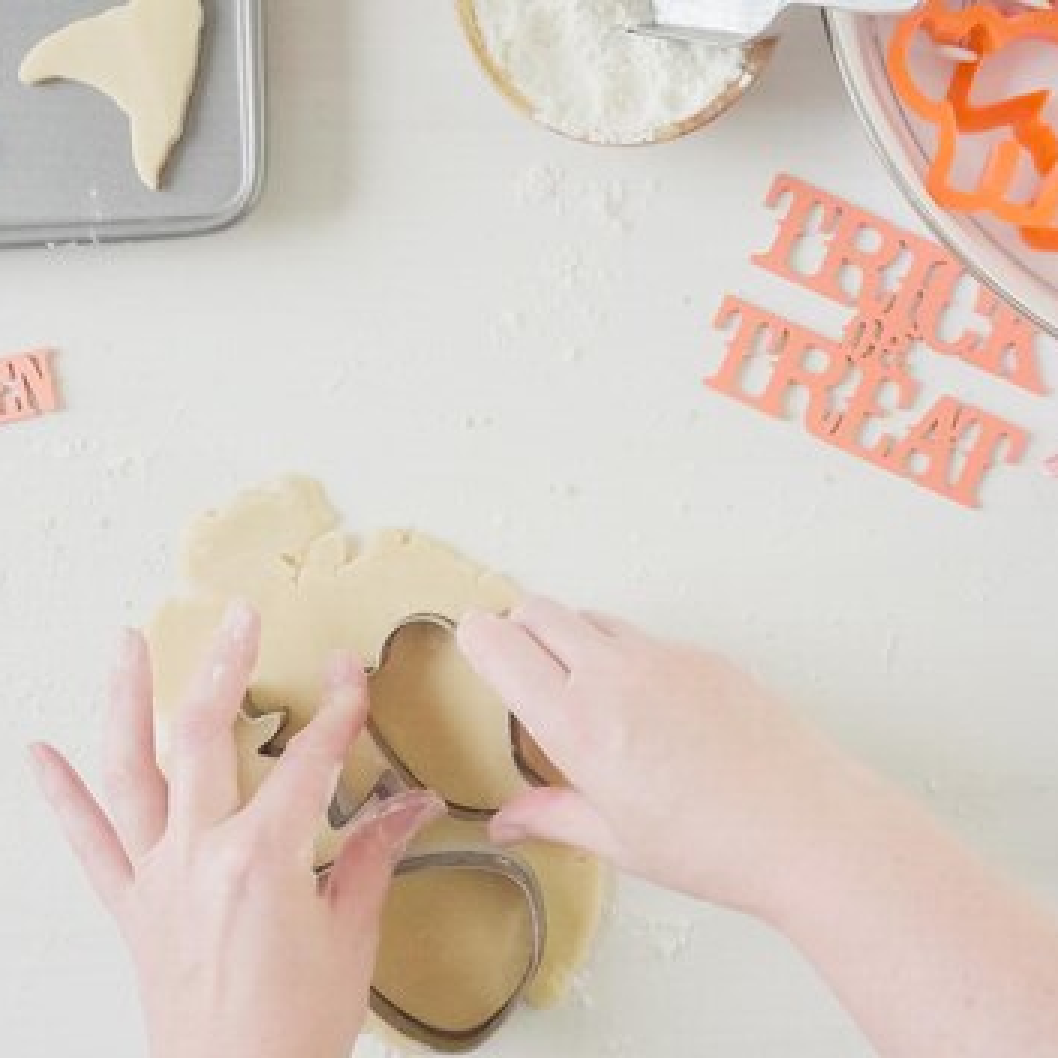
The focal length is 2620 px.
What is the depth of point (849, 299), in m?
1.08
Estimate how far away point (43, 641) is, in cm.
107.4
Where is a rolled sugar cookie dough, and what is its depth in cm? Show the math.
Position in the image: (362, 617)
Endpoints: (235, 503), (566, 990)
Span in pixels = √((566 - 235)² + (990 - 503)²) = 589 px
True span ≈ 24.0 cm
Depth = focal length × true span / span in pixels = 2620 × 24.0 / 589 = 106.8 cm
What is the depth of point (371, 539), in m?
1.08
